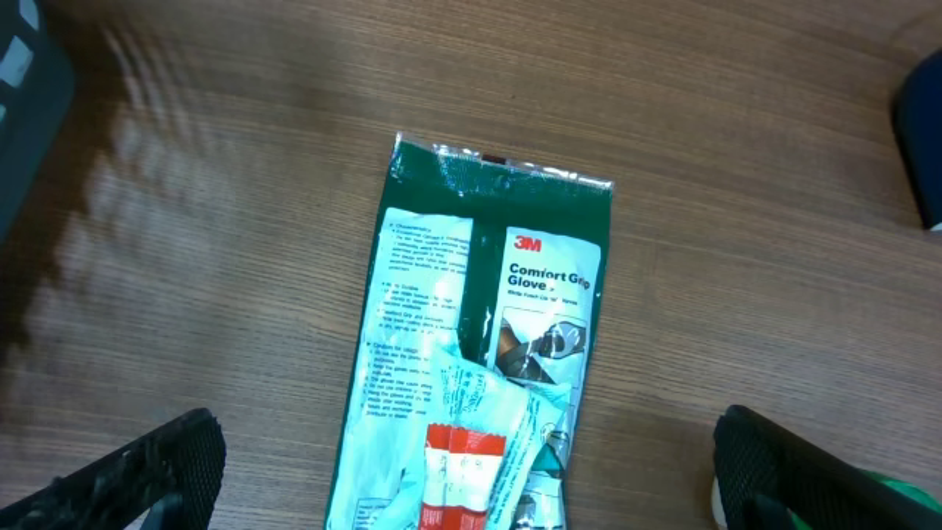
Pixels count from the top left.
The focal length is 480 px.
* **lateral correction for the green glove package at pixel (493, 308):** Right.
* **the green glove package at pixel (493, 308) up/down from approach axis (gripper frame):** Down 67 millimeters.
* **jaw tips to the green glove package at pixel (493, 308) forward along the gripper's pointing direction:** 159 millimeters.
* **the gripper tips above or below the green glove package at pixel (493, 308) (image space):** Below.
